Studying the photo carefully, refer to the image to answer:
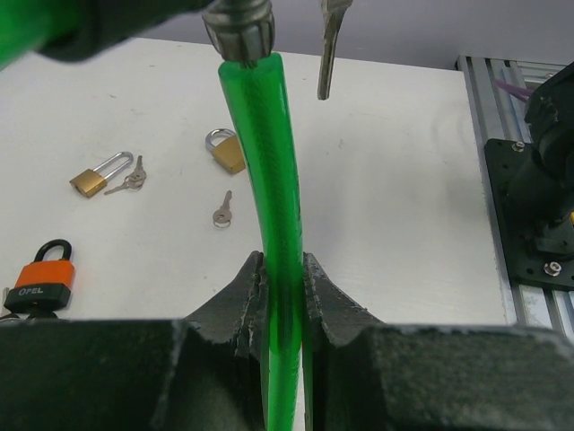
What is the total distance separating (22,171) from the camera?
0.412m

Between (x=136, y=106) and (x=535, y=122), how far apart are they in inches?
18.46

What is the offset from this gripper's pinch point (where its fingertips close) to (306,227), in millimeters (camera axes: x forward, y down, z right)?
(214, -9, 19)

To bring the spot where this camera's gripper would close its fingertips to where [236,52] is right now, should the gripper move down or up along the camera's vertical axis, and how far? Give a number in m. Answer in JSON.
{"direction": "up", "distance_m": 0.051}

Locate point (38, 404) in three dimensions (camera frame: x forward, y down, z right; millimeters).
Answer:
(30, 16, -21)

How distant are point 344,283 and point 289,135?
0.858 feet

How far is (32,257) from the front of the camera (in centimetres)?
34.3

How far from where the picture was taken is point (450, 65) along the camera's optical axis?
585mm

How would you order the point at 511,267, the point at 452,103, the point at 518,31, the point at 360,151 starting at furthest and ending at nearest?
the point at 518,31
the point at 452,103
the point at 360,151
the point at 511,267

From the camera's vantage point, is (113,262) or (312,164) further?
(312,164)

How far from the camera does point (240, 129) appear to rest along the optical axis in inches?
3.16

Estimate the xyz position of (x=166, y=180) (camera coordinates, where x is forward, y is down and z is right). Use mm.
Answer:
(403, -45, -139)

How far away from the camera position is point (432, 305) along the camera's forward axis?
1.031ft

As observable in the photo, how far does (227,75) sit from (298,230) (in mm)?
48

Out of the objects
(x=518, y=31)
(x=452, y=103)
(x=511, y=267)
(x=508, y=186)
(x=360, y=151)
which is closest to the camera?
(x=511, y=267)

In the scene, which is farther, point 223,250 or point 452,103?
point 452,103

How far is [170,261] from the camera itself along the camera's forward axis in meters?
0.340

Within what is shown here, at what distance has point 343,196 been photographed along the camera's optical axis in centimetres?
38.9

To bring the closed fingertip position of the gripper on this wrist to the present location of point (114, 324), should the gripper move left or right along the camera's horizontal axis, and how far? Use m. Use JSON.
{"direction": "left", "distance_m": 0.017}

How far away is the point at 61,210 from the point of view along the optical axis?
37.7 centimetres

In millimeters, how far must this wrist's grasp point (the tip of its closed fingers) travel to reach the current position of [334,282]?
188

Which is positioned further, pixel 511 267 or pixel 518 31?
pixel 518 31

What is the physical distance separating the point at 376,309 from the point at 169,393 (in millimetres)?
297

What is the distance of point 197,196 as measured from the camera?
0.389 meters

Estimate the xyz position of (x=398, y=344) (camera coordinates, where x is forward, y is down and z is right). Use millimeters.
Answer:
(34, 12, 11)

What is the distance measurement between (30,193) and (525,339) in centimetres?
47.6

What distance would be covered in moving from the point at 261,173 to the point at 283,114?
16 mm
